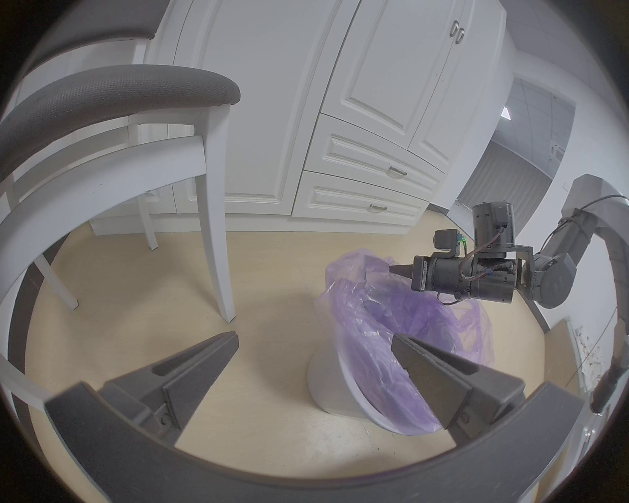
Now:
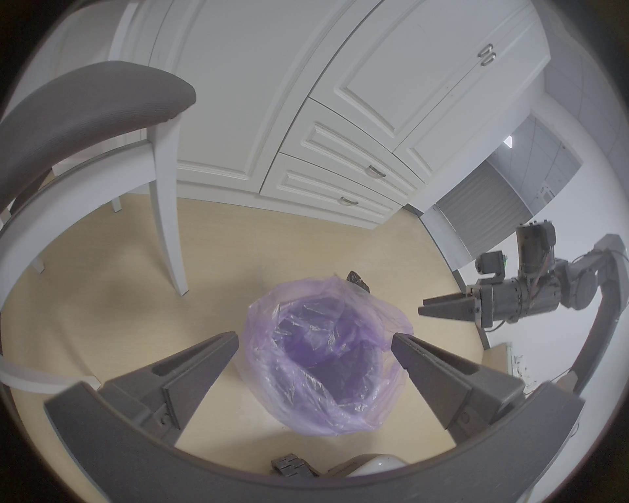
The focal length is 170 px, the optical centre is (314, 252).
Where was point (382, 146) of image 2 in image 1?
[396, 145]
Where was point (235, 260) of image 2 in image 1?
[280, 282]
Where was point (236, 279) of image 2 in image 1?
[284, 300]
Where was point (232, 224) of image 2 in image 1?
[270, 249]
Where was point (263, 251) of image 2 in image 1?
[306, 269]
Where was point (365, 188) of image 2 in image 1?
[391, 191]
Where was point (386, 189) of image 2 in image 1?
[410, 188]
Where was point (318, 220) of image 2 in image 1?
[351, 234]
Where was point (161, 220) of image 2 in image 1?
[210, 224]
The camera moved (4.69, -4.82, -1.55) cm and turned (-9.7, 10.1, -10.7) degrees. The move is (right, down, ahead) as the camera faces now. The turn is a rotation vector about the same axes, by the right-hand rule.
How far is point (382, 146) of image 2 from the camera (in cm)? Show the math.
In image 1: (396, 145)
Lens distortion: too large to triangulate
Estimated depth ≈ 54.0 cm
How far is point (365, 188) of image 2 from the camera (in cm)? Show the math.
In image 1: (391, 191)
Lens distortion: too large to triangulate
Estimated depth ≈ 72.0 cm
